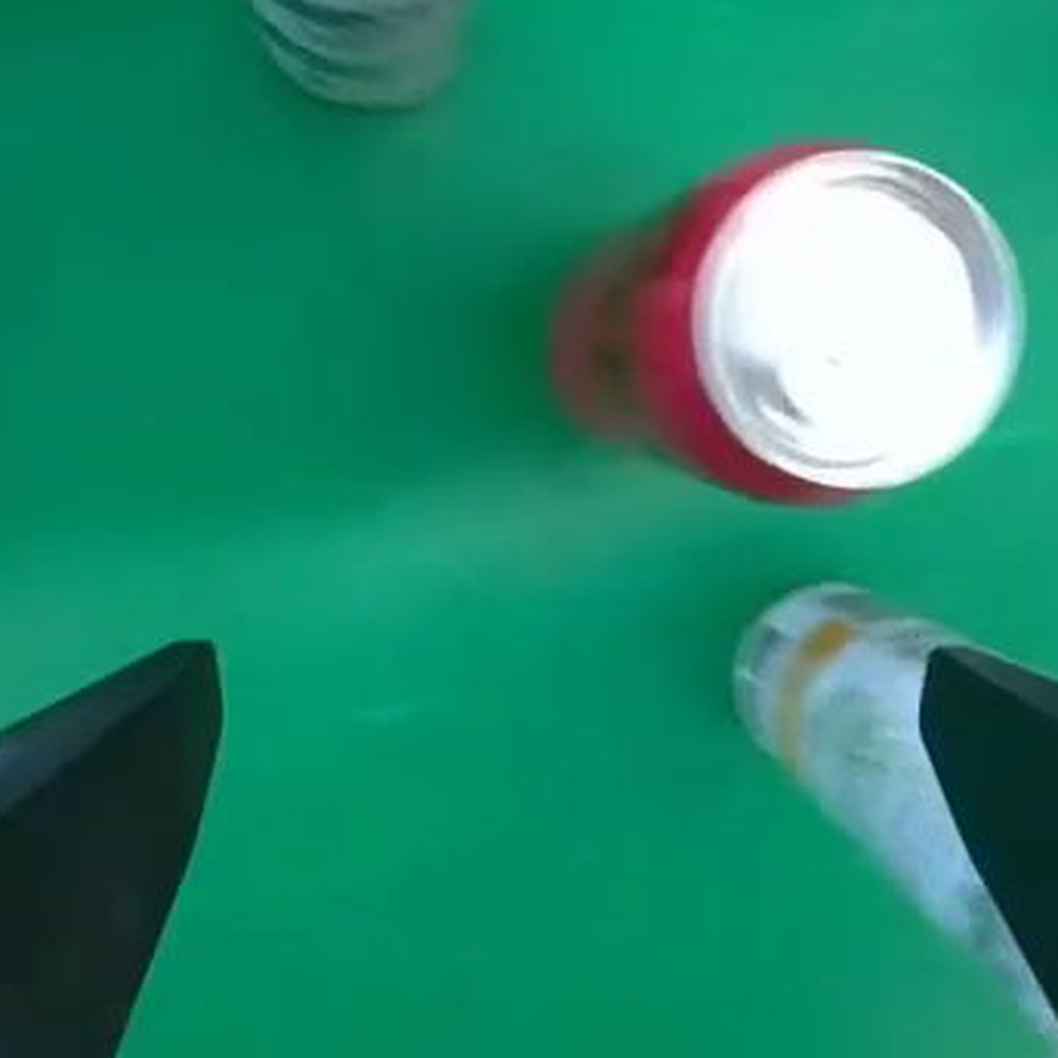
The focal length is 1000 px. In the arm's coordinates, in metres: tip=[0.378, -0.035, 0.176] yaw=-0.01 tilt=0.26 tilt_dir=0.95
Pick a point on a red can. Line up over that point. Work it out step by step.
Red can: pixel (800, 319)
Where the gripper would land: (428, 497)
Gap right in the picture ≈ 0.050 m
Gap up in the picture ≈ 0.043 m
Picture right, in the arm's axes = (cos(yaw), sin(yaw)) = (cos(-0.01), sin(-0.01)) = (1.000, -0.010)
Picture up, in the arm's axes = (-sin(yaw), cos(yaw)) = (0.010, 1.000)
Move = gap right × picture right + gap up × picture up = 0.050 × (1.000, -0.010) + 0.043 × (0.010, 1.000) = (0.050, 0.042) m
New position = tip + move = (0.378, -0.035) + (0.050, 0.042) = (0.428, 0.007) m
Length of the move = √(0.050² + 0.042²) = 0.065 m
Lined up to begin with (within 0.02 m)? 0.065 ≥ 0.02, so no
